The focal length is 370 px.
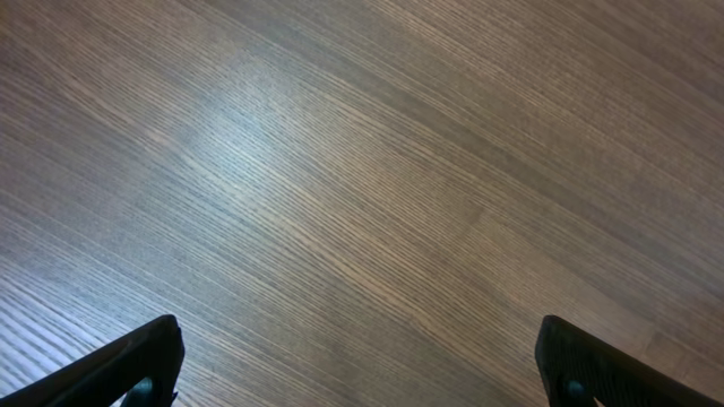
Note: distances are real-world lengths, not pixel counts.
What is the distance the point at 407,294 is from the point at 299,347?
0.278 ft

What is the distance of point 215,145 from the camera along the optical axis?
0.260m

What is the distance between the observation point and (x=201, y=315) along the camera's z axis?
252 millimetres

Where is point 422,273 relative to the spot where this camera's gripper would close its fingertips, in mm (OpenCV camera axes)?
(44, 16, 170)

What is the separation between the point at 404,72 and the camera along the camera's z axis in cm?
27.4

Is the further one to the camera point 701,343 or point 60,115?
point 701,343

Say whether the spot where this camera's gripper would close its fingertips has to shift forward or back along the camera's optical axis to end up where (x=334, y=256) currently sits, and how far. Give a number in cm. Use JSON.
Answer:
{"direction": "forward", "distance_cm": 16.6}

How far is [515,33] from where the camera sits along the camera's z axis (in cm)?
28.3

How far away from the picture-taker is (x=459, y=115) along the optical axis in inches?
10.84

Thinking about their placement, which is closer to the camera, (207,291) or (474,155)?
(207,291)

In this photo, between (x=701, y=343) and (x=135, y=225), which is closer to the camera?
(x=135, y=225)

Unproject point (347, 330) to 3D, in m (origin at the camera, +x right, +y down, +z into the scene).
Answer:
(-0.010, 0.089, 0.259)

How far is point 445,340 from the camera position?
0.866ft

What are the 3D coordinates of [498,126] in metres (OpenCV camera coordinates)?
(0.103, -0.059, 0.277)

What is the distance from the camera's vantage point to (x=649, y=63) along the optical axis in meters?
0.290

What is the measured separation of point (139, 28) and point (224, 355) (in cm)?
24.0

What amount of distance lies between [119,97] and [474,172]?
0.261 meters

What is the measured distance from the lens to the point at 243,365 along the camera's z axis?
252mm

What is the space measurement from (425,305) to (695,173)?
24.0 cm

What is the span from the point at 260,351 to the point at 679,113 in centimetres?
36.9

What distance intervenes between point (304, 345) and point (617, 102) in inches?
11.86

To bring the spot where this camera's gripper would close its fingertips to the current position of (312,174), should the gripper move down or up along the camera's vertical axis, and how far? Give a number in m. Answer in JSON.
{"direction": "up", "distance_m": 0.055}

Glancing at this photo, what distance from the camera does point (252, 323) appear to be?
0.834ft

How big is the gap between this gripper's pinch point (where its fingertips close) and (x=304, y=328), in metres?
0.175

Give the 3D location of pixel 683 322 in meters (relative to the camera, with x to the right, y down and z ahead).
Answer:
(0.247, 0.091, 0.279)
